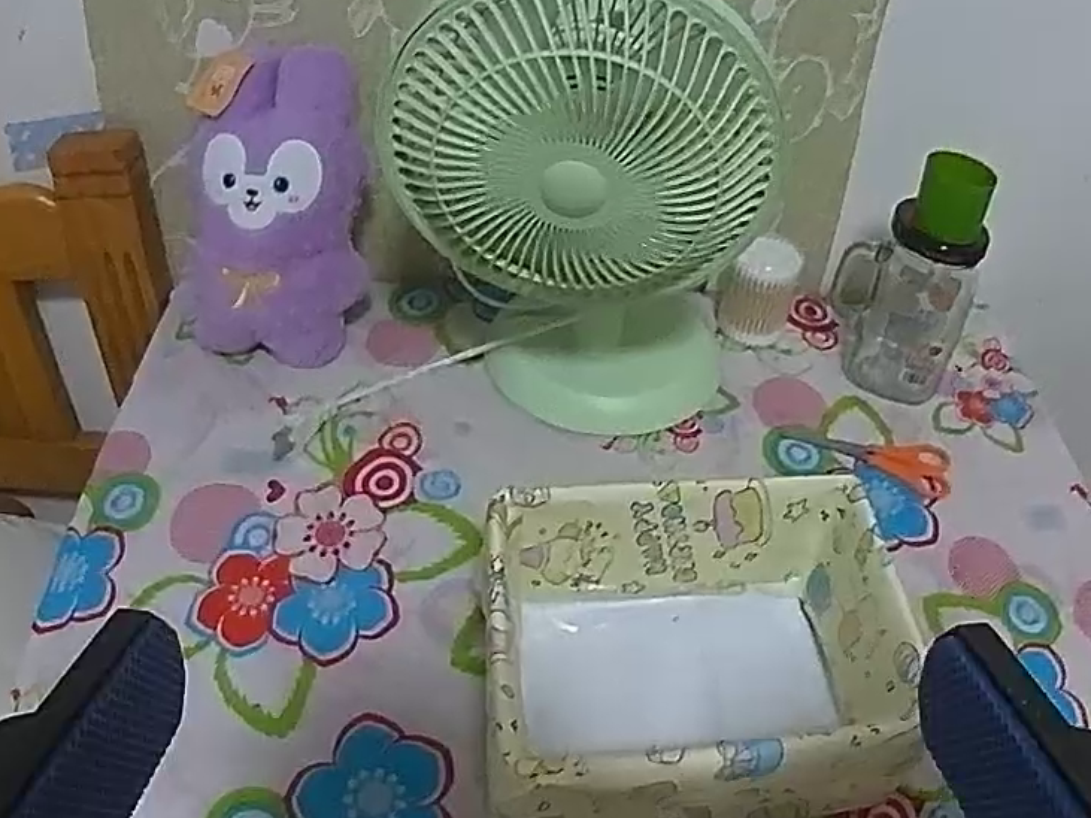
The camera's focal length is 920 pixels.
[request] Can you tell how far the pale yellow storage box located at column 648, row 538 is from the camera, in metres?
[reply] approx. 0.477 m
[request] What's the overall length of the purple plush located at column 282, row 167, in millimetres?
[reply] approx. 221 mm
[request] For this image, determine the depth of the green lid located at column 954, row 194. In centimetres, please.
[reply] approx. 56.5 cm
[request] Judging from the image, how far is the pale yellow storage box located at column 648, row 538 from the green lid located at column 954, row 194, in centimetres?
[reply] approx. 31.3 cm
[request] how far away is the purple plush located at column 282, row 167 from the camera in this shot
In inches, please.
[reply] approx. 23.8 in
